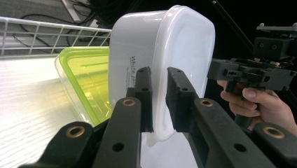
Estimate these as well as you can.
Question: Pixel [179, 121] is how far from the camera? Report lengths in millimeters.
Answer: 84 millimetres

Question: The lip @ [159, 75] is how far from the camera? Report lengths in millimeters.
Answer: 105 millimetres

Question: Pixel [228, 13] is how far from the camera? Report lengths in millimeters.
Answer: 1168 millimetres

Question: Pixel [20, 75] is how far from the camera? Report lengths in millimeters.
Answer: 172 millimetres

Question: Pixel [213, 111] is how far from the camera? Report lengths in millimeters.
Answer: 64 millimetres

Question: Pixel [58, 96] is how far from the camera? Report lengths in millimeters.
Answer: 186 millimetres

